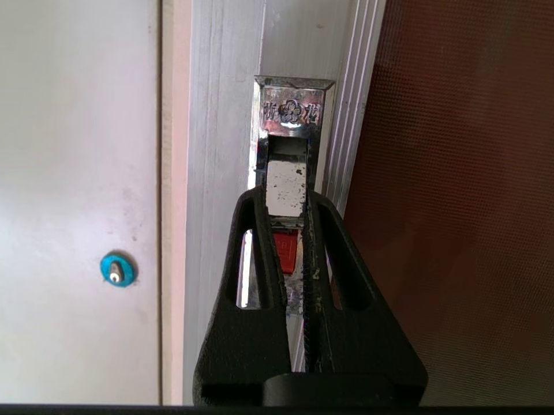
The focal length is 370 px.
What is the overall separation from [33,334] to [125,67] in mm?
455

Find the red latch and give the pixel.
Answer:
[285,251]

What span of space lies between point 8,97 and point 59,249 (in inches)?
8.42

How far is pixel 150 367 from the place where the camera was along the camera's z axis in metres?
0.554

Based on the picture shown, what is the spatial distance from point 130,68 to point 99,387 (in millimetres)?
491

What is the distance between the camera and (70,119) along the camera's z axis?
1.486ft

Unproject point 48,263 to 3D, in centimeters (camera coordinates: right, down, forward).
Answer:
(-33.8, 8.2, 53.0)

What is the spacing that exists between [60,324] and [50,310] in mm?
27

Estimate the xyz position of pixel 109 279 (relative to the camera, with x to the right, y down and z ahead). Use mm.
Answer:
(-237, 103, 513)

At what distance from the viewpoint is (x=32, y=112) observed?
1.505 feet

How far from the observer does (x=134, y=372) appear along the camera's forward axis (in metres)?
0.560

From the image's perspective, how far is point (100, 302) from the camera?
21.00 inches

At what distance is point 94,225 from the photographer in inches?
19.52

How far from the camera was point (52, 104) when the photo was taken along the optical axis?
0.451 meters

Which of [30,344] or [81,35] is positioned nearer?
[81,35]

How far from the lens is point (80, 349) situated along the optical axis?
0.566 meters
